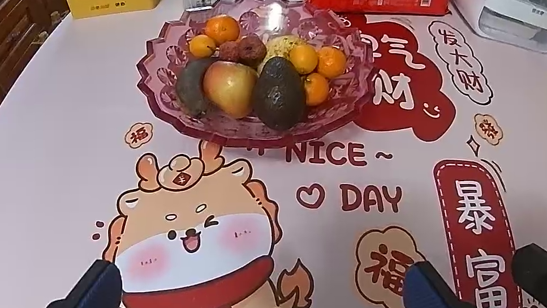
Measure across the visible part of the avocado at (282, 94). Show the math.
True size ≈ 5.5 cm
Opposite edges: (252, 94), (304, 94)
Size in the image = 304 − 252 = 52 px
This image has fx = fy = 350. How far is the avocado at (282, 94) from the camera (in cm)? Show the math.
Distance from the camera = focal length × true size / size in the image = 350 × 5.5 / 52 = 37.0 cm
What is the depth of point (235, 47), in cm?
40.3
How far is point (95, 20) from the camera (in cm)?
56.8
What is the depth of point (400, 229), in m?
0.336
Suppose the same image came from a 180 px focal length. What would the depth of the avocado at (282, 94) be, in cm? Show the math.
Distance from the camera = focal length × true size / size in the image = 180 × 5.5 / 52 = 19.0 cm
